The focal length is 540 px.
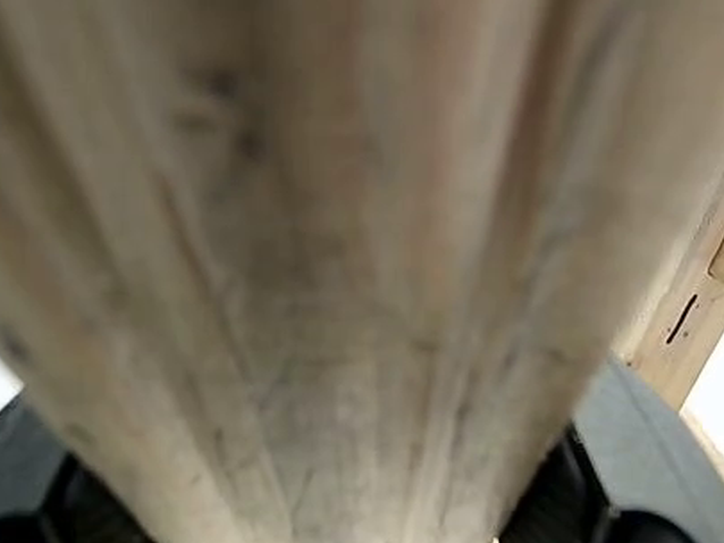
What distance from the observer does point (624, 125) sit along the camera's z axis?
6.4cm

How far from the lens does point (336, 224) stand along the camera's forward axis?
0.063m

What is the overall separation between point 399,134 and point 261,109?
0.051 feet

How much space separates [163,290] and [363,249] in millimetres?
24

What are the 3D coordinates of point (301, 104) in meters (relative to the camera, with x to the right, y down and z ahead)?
(-0.007, -0.019, 0.059)

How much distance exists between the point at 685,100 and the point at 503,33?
0.023 m

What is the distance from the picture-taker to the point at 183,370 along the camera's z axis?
2.63 inches

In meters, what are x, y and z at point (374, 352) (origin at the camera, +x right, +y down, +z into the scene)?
(0.001, 0.010, 0.068)

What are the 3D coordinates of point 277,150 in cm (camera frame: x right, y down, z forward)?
(-0.9, -1.4, 6.0)

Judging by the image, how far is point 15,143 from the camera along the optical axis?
0.187 feet

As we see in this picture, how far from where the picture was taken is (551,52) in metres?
0.061

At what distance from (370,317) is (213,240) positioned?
0.83 inches

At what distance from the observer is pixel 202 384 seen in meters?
0.068

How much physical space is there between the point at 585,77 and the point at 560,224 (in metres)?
0.017

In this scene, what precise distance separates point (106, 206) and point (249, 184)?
1.7 centimetres

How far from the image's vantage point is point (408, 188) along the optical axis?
0.205 ft

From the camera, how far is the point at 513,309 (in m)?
0.069

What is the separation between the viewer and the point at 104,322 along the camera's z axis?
6.4 cm
